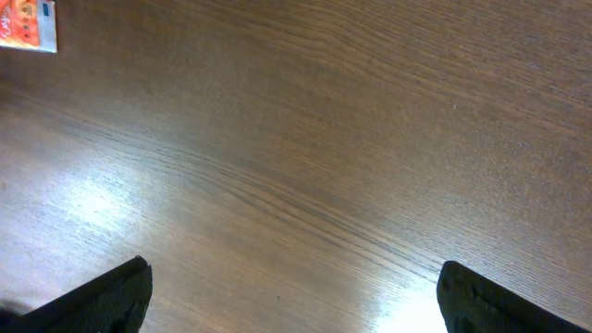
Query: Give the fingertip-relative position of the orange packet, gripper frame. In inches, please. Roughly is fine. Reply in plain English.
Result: The orange packet is 11 inches left, 3 inches up and 11 inches forward.
